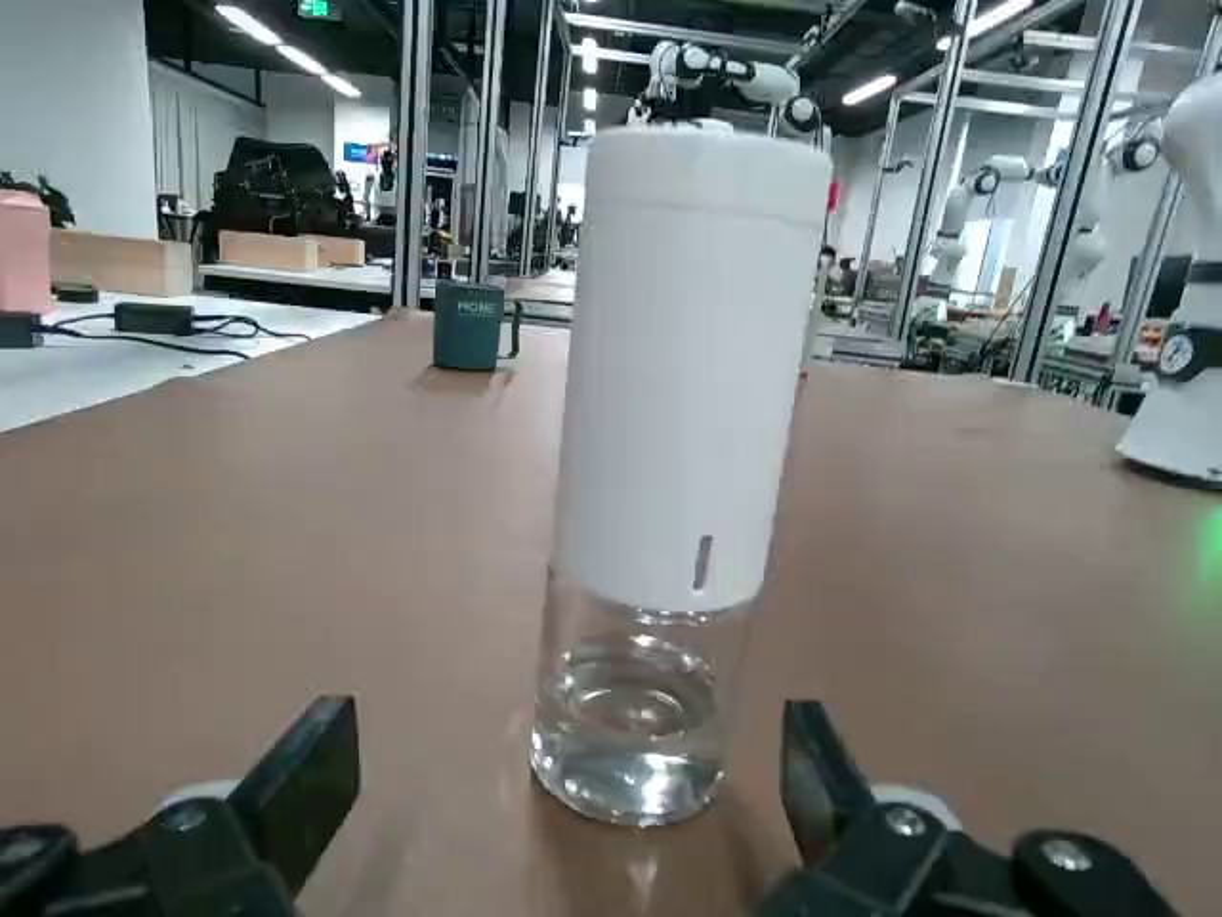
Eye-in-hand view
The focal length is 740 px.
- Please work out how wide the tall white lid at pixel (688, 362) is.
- 0.057 m
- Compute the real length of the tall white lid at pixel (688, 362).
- 0.113 m
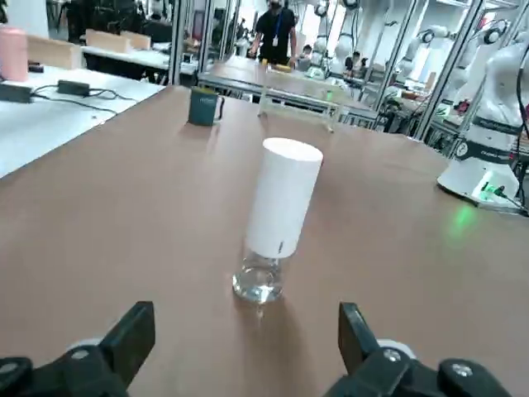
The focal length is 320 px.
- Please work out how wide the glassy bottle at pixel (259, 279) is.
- 0.056 m
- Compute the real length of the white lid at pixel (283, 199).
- 0.124 m
